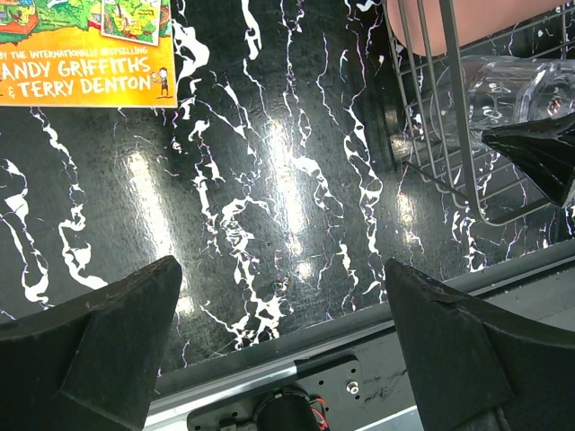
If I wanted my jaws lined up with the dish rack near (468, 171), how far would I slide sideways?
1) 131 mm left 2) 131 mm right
2) 131 mm right
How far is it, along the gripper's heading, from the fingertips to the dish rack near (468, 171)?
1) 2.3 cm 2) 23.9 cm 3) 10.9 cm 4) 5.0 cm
3) 10.9 cm
